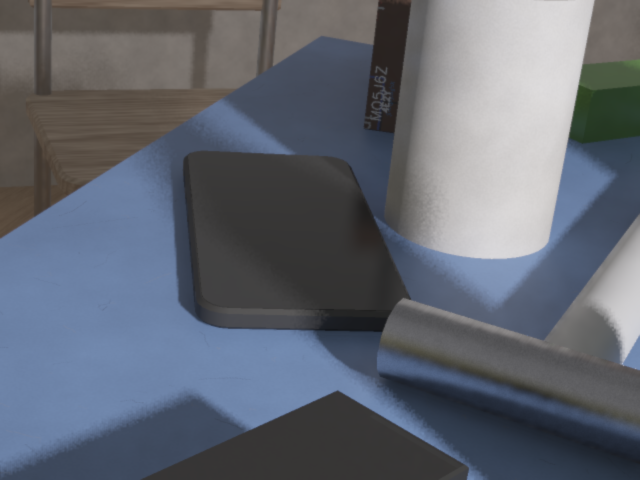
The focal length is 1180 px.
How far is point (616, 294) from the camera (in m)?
0.40
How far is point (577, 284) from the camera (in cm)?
46.6
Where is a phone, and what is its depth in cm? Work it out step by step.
Position in the image: (285, 244)
Endpoints: (189, 239), (385, 243)
Span in the image = √((385 − 189)² + (243 − 239)²) = 196 px
True span ≈ 7.7 cm
Depth = focal length × true span / span in the image = 1180 × 7.7 / 196 = 46.4 cm
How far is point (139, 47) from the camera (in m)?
2.73
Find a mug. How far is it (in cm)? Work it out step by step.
Position in the image: (484, 123)
Endpoints: (397, 111), (568, 133)
Span in the image = √((568 − 397)² + (133 − 111)²) = 172 px
True span ≈ 7.0 cm
Depth = focal length × true span / span in the image = 1180 × 7.0 / 172 = 48.0 cm
